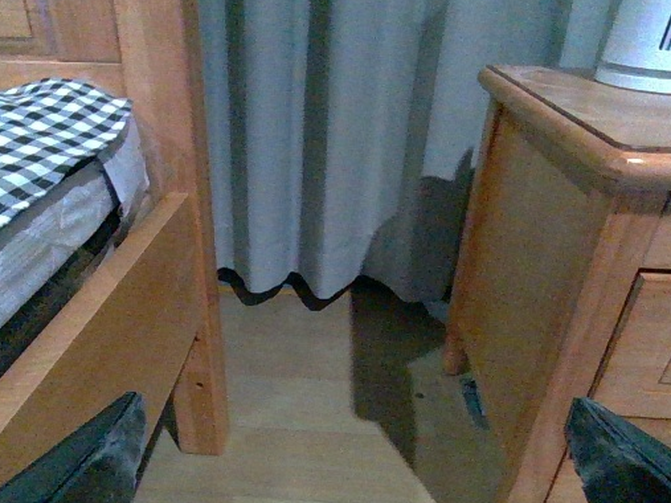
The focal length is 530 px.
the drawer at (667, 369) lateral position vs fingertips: Right by 0.29 m
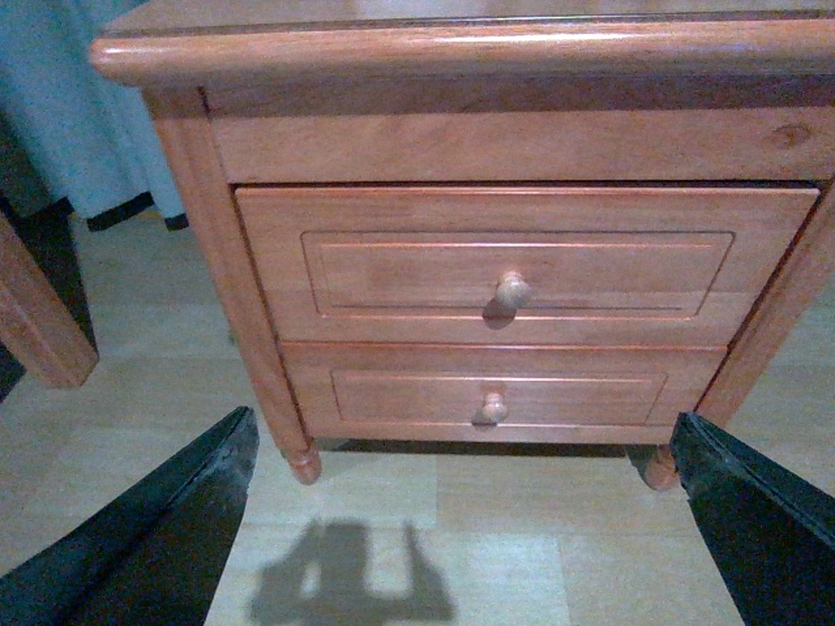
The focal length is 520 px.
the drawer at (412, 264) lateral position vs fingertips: Left by 0.01 m
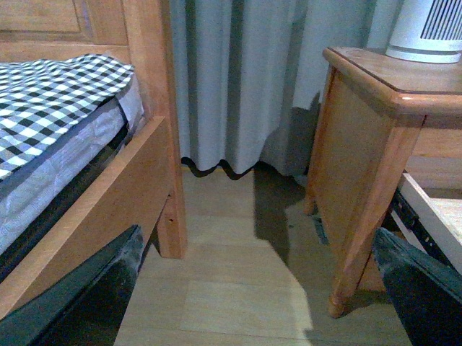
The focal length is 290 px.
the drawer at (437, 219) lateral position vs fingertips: Right by 0.23 m
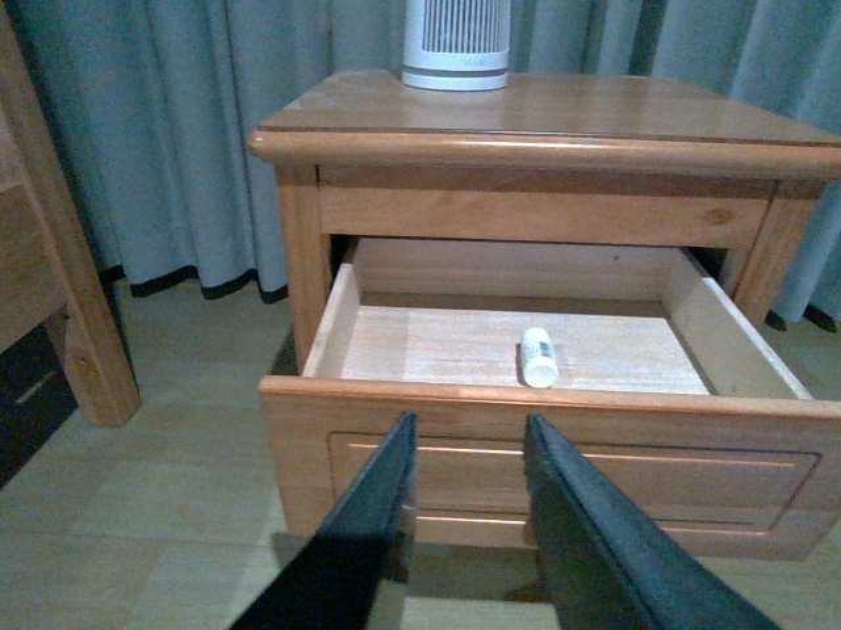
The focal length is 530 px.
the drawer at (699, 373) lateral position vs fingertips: Right by 0.24 m
